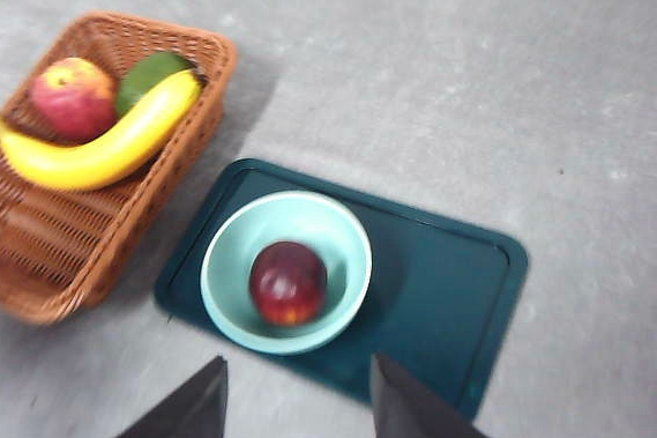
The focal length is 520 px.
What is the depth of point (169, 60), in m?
0.46
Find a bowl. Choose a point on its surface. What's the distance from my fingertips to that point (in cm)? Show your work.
Where the fingertips would meet: at (300, 372), depth ≈ 12.3 cm
Bowl: at (224, 273), depth ≈ 38.6 cm
Ahead = object depth − fingertip depth = 38.6 − 12.3 = 26.3 cm
Right of the fingertips ≈ -5.5 cm
Down from the fingertips ≈ -1.0 cm
Distance = √(ahead² + right² + down²) = √(26.3² + (-5.5)² + (-1.0)²) = 26.9 cm
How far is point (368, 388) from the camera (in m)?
0.37
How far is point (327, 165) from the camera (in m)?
0.47
